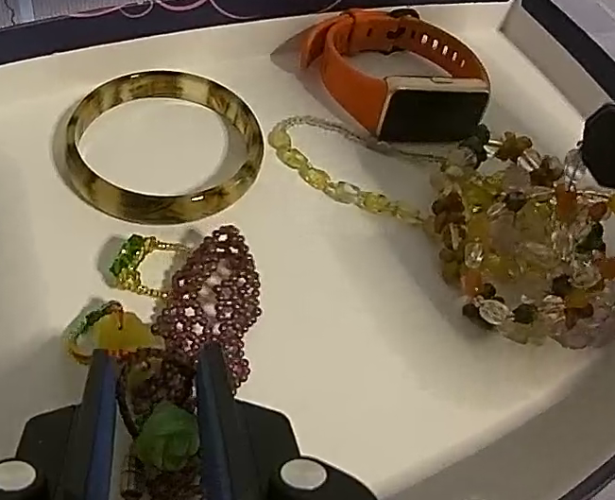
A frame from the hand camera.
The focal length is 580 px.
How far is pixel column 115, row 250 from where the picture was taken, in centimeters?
15.2 centimeters
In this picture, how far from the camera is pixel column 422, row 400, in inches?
5.9 inches
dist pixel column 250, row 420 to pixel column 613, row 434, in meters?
0.127 meters
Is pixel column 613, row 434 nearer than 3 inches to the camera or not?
no
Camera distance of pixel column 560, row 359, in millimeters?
168 millimeters
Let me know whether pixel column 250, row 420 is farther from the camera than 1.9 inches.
yes
